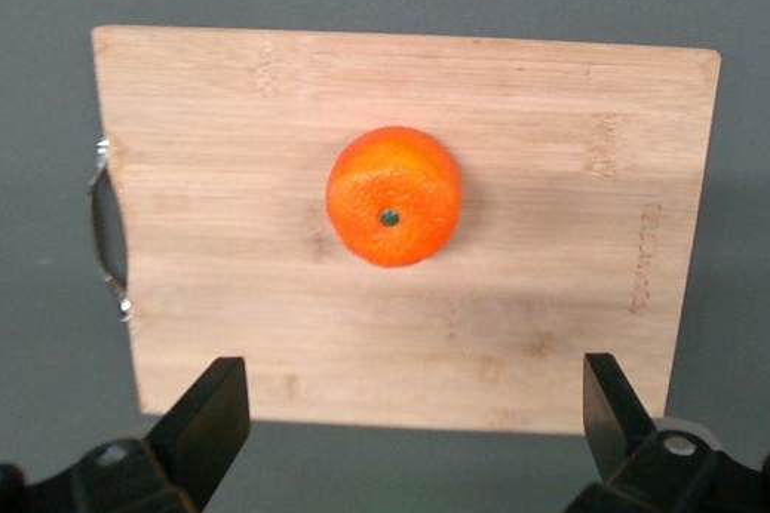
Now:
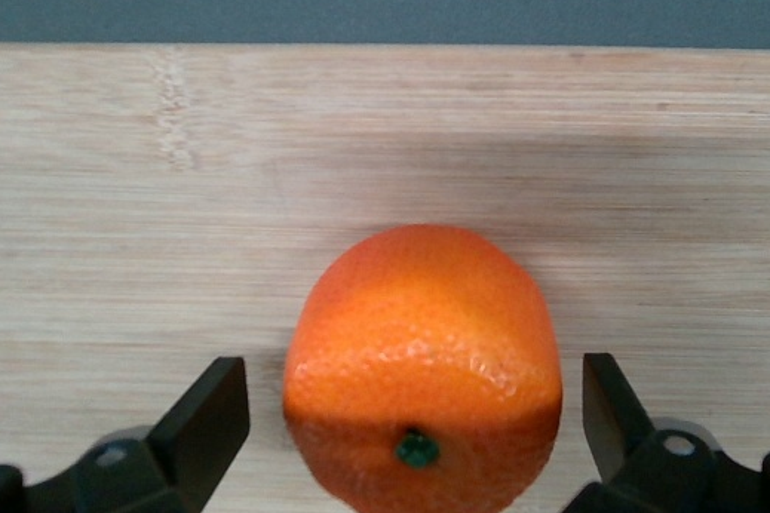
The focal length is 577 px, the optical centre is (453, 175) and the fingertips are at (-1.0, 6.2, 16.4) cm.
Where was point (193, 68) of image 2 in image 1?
[278, 43]
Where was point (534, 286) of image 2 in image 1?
[454, 163]
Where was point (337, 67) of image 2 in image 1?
[353, 44]
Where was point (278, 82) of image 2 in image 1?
[322, 51]
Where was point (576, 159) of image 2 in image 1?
[476, 96]
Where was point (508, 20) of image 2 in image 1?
[444, 22]
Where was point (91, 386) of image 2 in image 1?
[206, 222]
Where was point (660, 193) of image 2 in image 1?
[521, 115]
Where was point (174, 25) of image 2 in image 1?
[264, 19]
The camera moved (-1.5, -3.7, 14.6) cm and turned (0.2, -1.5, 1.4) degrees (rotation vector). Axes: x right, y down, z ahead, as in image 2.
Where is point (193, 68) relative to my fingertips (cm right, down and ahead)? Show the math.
Same point in image 1: (278, 43)
Lens distortion: small
Without the rotation = (278, 43) rotated by (-0.2, 1.5, -1.4) degrees = (291, 50)
Shift in x = 291 − 193 = 98 px
Pixels from centre = 291 − 453 = -162 px
Depth = (focal length × move right − pixels from centre × move ahead) ÷ shift = (577 × (-1.5) − (-162) × 14.6) ÷ 98 = (-865.5 − (-2365.2)) ÷ 98 = 1499.7 ÷ 98 = 15.3 cm
Right of the camera = (x − centre x) × depth ÷ focal length = (193 − 453) × 15.3 ÷ 577 = -6.9 cm
Down from the camera = (y − centre y) × depth ÷ focal length = (68 − 175) × 15.3 ÷ 577 = -2.8 cm
Offset = (right, down, depth) − fingertips = (-6.9, -2.8, 15.3) − (-1.0, 6.2, 16.4) = (-5.9, -9.0, -1.1) cm
If I closed now, would that point be between the fingertips? no
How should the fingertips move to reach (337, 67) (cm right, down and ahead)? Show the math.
Same point in image 1: (353, 44)
Lens distortion: small
Without the rotation = (353, 44) rotated by (-0.2, 1.5, -1.4) degrees = (365, 49)
Shift in x = 365 − 337 = 28 px
Pixels from centre = 365 − 453 = -88 px
Depth = (focal length × move right − pixels from centre × move ahead) ÷ shift = (577 × (-1.5) − (-88) × 14.6) ÷ 28 = (-865.5 − (-1284.8)) ÷ 28 = 419.3 ÷ 28 = 15.0 cm
Right of the camera = (x − centre x) × depth ÷ focal length = (337 − 453) × 15.0 ÷ 577 = -3.0 cm
Down from the camera = (y − centre y) × depth ÷ focal length = (67 − 175) × 15.0 ÷ 577 = -2.8 cm
Offset = (right, down, depth) − fingertips = (-3.0, -2.8, 15.0) − (-1.0, 6.2, 16.4) = (-2.0, -9.0, -1.4) cm
If I closed now, would that point be between the fingertips? no
